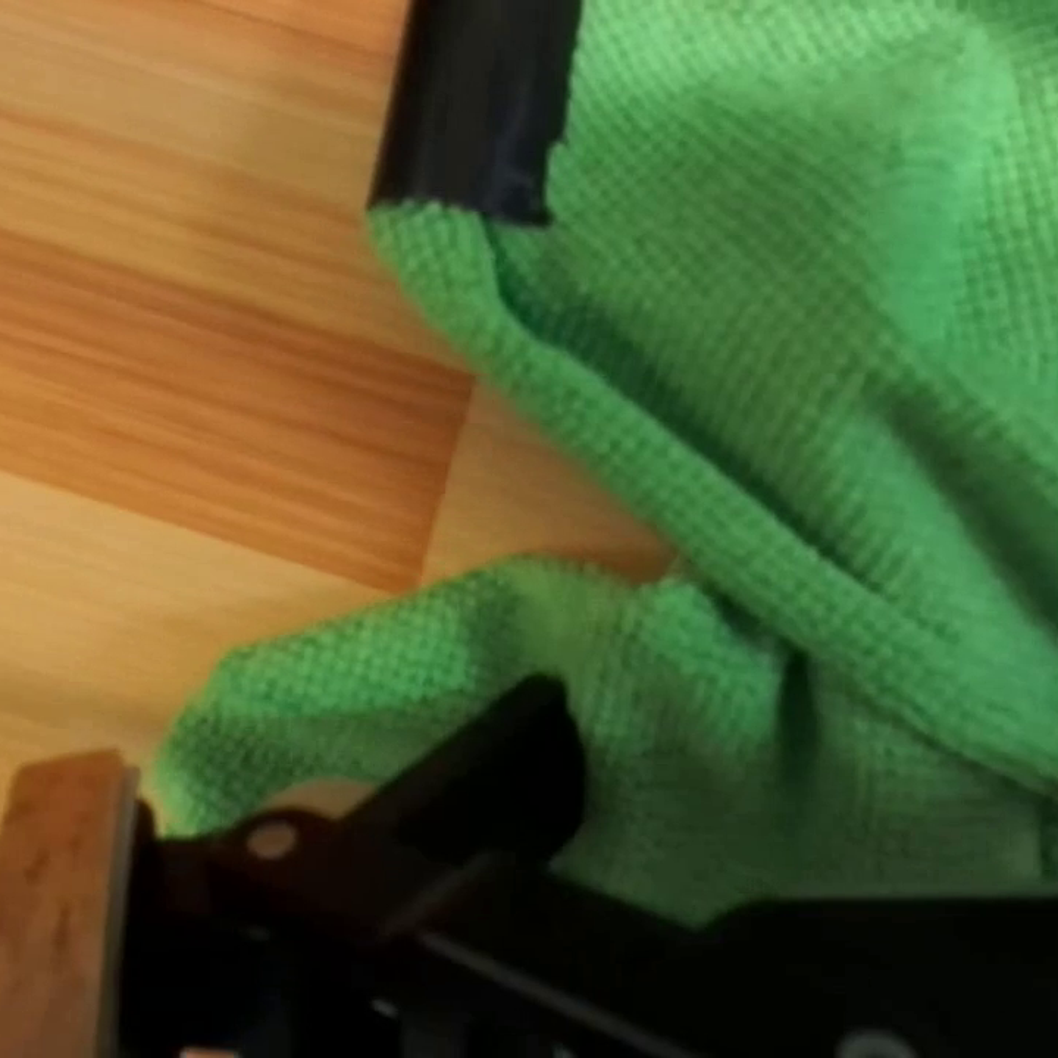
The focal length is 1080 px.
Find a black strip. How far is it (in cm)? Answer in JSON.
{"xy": [479, 90], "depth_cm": 13.4}
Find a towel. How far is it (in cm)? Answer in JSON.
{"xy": [976, 306], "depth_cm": 13.1}
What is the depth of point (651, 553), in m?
0.158
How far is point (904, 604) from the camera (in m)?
0.130
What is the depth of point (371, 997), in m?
0.086
